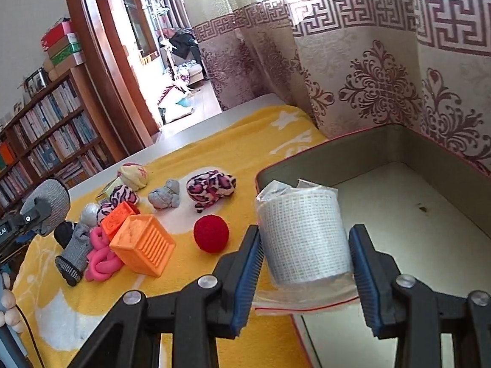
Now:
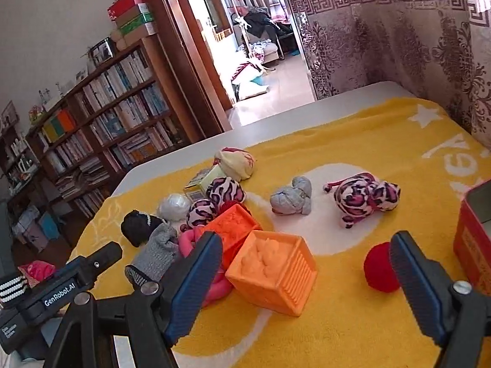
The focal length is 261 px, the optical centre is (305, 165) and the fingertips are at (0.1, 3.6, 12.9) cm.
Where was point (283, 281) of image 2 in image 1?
[139, 244]
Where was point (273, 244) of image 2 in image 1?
[138, 222]
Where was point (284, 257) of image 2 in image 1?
[141, 229]
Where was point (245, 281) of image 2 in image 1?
[118, 247]
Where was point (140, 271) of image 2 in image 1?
[64, 258]
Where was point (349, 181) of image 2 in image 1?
[196, 176]
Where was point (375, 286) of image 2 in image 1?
[203, 248]
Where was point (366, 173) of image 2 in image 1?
[214, 170]
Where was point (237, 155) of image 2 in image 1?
[132, 168]
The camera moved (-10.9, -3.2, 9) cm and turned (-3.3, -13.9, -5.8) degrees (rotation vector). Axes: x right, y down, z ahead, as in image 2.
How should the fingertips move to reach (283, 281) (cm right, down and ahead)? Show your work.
Match in image 1: (139, 244)
Lens distortion: too large to triangulate
Estimated depth: about 18.3 cm
Right of the camera: about -1.7 cm
Down from the camera: about 8.8 cm
From the fingertips = (right, down, depth) - fingertips = (-1.7, 8.8, 18.3) - (0.1, 3.6, 12.9) = (-1.8, 5.2, 5.4) cm
Between the fingers? no
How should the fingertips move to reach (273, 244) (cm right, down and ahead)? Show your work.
Match in image 1: (138, 222)
Lens distortion: too large to triangulate
Estimated depth: about 21.1 cm
Right of the camera: about -2.7 cm
Down from the camera: about 6.7 cm
From the fingertips = (right, down, depth) - fingertips = (-2.7, 6.7, 21.1) - (0.1, 3.6, 12.9) = (-2.8, 3.1, 8.2) cm
Between the fingers? no
